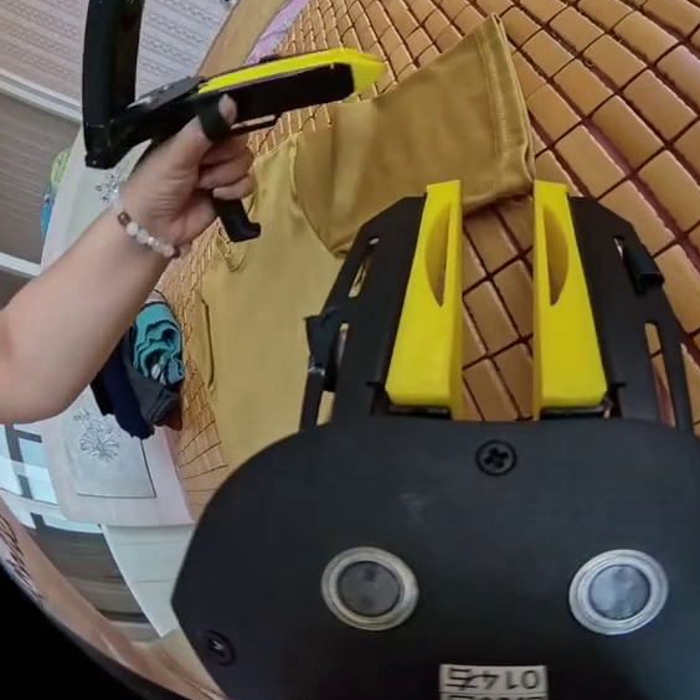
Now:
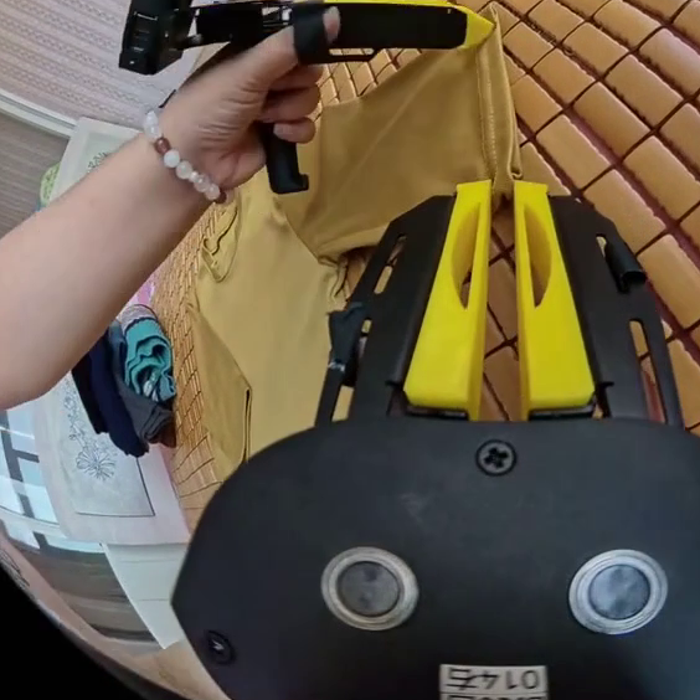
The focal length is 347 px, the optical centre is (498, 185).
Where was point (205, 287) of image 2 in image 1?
[219, 274]
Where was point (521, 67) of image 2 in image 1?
[542, 75]
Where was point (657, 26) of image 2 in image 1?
[674, 42]
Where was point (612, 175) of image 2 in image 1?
[626, 186]
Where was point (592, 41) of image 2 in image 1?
[612, 54]
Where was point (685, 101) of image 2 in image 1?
[699, 117]
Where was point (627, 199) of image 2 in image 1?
[640, 209]
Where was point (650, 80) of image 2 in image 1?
[666, 95]
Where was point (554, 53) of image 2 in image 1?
[574, 64]
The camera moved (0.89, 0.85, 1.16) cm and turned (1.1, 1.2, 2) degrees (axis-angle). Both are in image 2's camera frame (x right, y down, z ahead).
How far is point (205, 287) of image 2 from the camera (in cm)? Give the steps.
In image 1: (219, 274)
Lens distortion: too large to triangulate
Depth ≈ 55.2 cm
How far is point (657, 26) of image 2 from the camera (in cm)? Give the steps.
In image 1: (674, 42)
Lens distortion: too large to triangulate
Depth ≈ 23.4 cm
